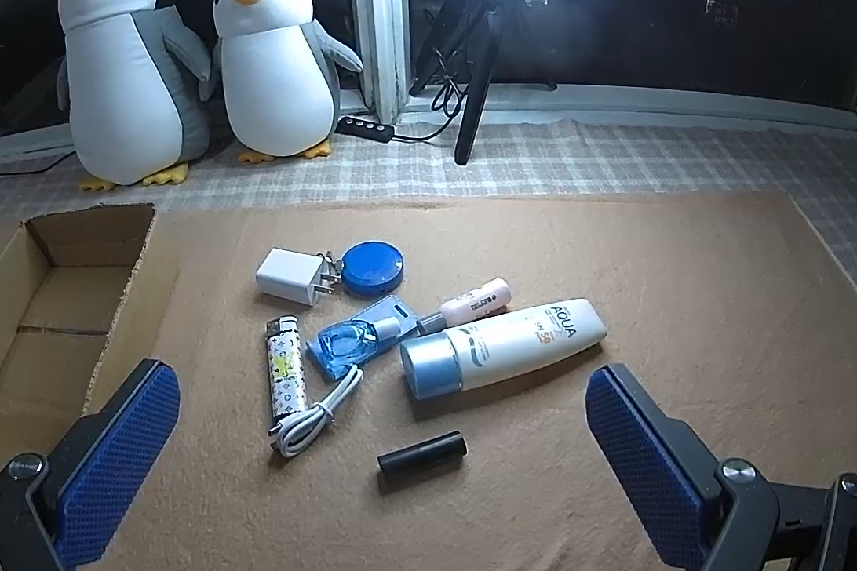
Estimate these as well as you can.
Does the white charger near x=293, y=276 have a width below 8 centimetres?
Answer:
yep
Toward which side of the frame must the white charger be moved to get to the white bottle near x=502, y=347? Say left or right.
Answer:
right
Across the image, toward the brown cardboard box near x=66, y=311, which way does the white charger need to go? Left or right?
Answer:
left
